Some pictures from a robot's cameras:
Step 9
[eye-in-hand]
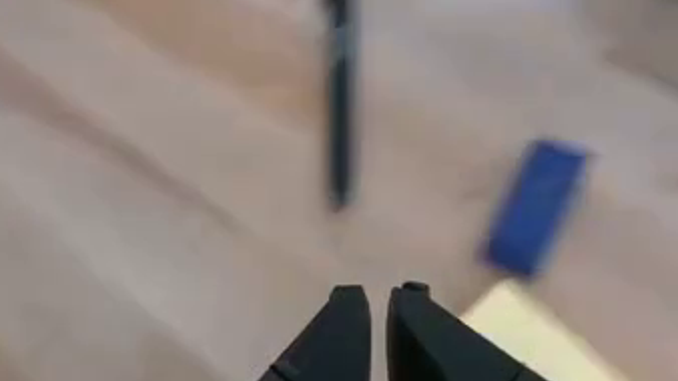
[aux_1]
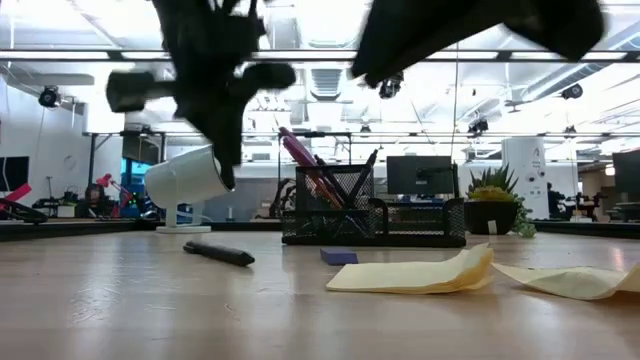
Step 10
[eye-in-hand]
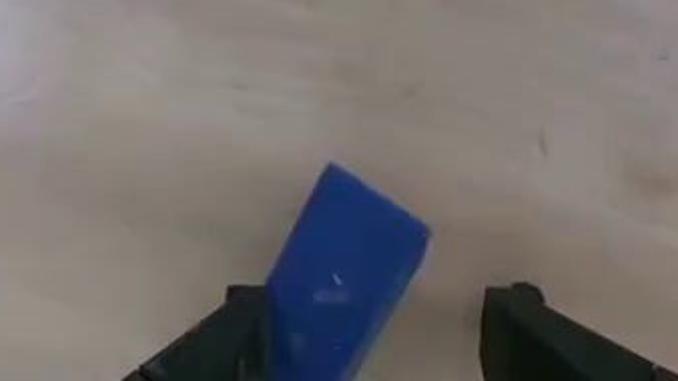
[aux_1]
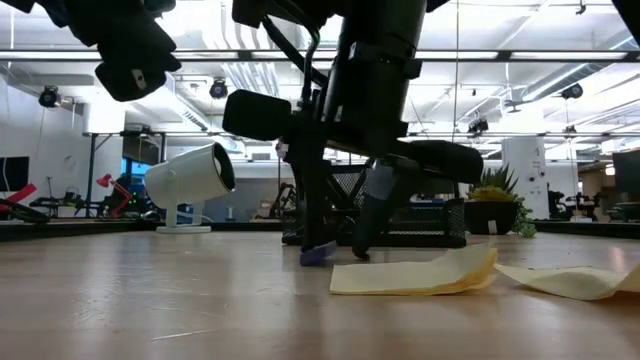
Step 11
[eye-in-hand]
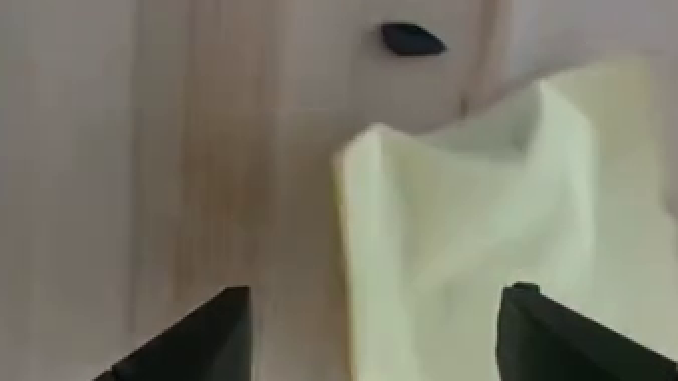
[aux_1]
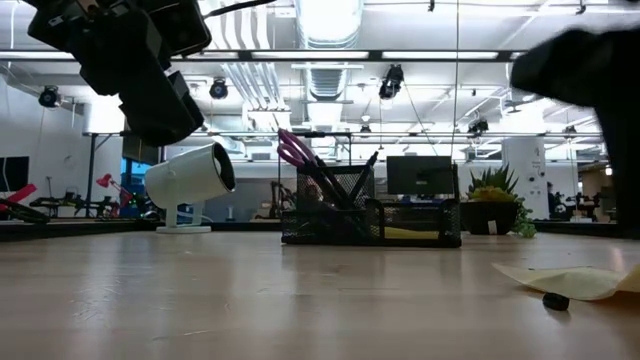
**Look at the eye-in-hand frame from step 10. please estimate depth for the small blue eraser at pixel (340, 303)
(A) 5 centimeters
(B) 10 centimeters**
(B)

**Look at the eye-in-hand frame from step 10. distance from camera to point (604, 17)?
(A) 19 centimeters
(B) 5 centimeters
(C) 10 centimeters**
(C)

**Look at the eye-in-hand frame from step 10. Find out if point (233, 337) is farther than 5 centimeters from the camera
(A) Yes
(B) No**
(A)

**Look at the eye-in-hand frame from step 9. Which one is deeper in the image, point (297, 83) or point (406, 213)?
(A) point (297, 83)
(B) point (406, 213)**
(A)

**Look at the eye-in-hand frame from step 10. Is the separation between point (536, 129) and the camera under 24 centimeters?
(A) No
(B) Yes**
(B)

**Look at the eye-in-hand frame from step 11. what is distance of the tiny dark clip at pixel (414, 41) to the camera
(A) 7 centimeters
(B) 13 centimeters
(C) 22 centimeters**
(B)

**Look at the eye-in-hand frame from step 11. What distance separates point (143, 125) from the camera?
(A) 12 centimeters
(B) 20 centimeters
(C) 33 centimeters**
(A)

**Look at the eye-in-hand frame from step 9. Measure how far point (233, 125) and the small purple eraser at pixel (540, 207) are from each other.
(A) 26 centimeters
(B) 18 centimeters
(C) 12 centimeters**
(C)

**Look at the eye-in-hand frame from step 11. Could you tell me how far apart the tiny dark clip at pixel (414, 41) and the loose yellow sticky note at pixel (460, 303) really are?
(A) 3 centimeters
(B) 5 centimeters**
(B)

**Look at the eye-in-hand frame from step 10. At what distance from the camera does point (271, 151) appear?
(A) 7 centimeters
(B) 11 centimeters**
(B)

